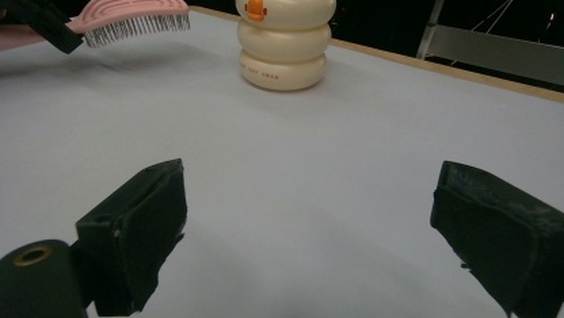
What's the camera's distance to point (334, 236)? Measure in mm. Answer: 180 millimetres
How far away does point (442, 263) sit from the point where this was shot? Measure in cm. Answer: 16.9 centimetres
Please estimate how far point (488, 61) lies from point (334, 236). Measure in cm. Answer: 171.2 centimetres
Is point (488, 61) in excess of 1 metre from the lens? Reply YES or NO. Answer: YES
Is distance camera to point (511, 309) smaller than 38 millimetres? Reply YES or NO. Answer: NO
